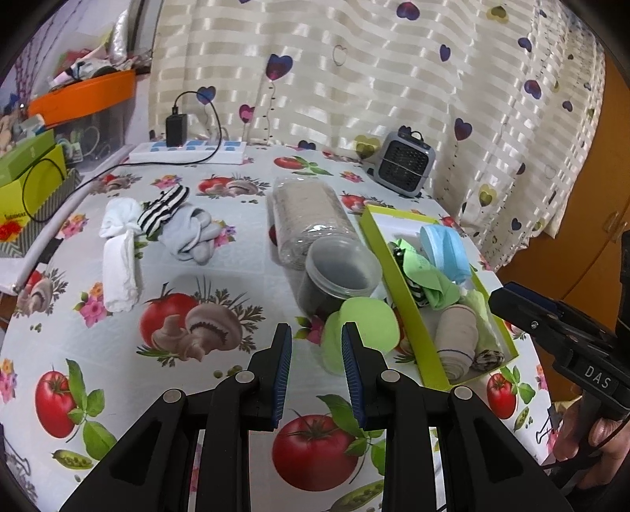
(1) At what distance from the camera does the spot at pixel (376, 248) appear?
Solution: It's about 12.6 in away.
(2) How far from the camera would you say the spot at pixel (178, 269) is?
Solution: Estimated at 9.2 in.
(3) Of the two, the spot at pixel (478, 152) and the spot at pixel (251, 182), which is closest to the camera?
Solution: It looks like the spot at pixel (251, 182) is nearer.
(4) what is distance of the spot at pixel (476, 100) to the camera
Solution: The camera is 16.3 in from the spot at pixel (476, 100).
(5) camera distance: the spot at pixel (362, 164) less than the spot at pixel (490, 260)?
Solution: Yes
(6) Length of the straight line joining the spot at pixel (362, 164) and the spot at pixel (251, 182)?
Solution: They're about 13.2 in apart.
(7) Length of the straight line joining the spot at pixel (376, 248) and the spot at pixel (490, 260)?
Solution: Roughly 33.7 in in a straight line.
